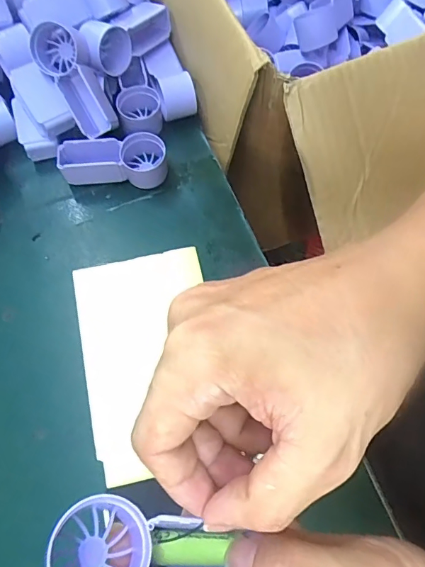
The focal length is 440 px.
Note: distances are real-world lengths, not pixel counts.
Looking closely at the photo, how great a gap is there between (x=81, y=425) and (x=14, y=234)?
178 millimetres

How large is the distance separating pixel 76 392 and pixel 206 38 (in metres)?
0.308

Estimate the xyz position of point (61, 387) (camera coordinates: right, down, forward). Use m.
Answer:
(-0.117, 0.081, 0.341)

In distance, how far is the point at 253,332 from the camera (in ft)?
0.481

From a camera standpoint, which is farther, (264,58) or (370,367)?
(264,58)

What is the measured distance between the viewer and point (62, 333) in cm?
35.6

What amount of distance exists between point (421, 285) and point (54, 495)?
11.48 inches

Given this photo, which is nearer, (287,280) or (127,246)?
(287,280)

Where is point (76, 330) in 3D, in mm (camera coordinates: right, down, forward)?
(-111, 38, 357)

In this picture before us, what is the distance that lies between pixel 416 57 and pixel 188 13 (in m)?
0.196

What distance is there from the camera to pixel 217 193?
1.324 feet

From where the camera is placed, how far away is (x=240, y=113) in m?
0.359

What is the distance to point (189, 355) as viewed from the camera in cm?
14.5

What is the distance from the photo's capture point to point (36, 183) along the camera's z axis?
1.344ft

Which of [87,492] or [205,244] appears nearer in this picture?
[87,492]

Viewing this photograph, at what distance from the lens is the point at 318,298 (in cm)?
15.3

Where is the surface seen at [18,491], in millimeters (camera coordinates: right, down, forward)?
(-141, 151, 319)

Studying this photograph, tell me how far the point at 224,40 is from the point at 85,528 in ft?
1.111

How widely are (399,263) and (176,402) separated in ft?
0.314

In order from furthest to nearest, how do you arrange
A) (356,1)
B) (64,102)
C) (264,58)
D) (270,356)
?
(356,1) > (64,102) > (264,58) > (270,356)

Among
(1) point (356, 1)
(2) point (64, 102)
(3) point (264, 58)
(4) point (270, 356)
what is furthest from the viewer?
(1) point (356, 1)

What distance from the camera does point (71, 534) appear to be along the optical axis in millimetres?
193

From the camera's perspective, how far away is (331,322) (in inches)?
5.85
